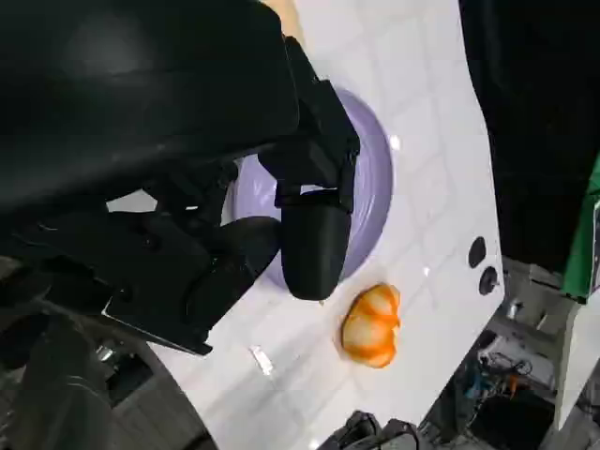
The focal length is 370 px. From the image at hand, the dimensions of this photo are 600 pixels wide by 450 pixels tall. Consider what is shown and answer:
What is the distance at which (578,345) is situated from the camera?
1049 millimetres

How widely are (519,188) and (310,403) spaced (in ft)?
2.40

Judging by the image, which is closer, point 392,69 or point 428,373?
point 392,69

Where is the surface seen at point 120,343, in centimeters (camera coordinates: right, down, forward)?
(-48.0, 30.6, 95.4)

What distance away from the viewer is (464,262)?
624 millimetres

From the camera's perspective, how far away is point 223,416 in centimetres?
36.3

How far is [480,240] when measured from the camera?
643 mm

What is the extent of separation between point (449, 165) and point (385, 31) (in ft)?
0.72

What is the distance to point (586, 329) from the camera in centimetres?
105.7

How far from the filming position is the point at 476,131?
0.56 metres

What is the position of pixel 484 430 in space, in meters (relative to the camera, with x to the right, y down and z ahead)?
(1.126, 1.290, 2.294)

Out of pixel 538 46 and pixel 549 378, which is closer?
pixel 538 46

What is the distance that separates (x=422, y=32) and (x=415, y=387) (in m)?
0.53

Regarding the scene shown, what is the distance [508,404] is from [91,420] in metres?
2.66

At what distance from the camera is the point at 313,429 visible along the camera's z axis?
0.46 meters

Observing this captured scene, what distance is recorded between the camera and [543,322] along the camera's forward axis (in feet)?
9.62

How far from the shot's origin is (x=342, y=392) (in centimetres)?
48.1

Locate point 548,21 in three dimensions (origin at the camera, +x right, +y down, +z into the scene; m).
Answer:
(0.443, -0.375, 0.663)

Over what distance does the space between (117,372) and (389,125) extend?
94.2cm

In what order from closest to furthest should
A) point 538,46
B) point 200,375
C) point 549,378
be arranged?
point 200,375 → point 538,46 → point 549,378

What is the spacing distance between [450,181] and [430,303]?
192 millimetres

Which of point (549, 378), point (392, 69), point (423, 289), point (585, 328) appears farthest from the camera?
point (549, 378)

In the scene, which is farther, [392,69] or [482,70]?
[482,70]
